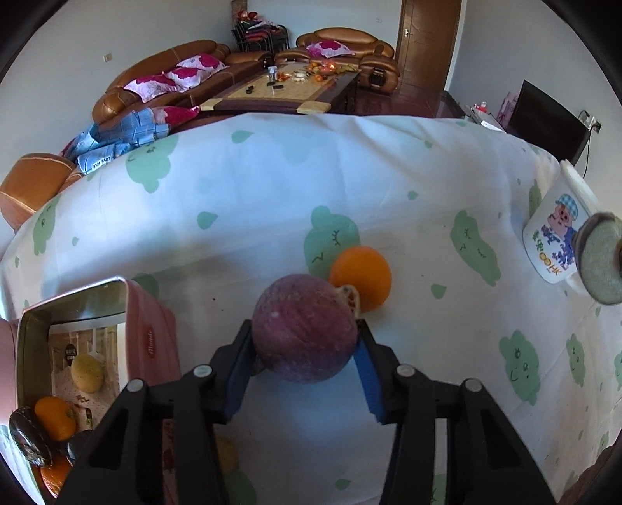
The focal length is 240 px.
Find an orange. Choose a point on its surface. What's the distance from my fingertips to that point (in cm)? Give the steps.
Where the fingertips would meet: at (303, 327), depth ~ 13.1 cm
Orange: at (372, 279), depth ~ 12.3 cm
Forward = object depth - fingertip depth = 12.3 - 13.1 = -0.8 cm
Right of the fingertips ~ 3.7 cm
Down from the fingertips ~ -2.8 cm
Straight-line distance = sqrt(forward**2 + right**2 + down**2) = sqrt((-0.8)**2 + 3.7**2 + (-2.8)**2) = 4.7 cm
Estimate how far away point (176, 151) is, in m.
0.137
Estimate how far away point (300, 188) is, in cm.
15.6
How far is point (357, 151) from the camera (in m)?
0.155
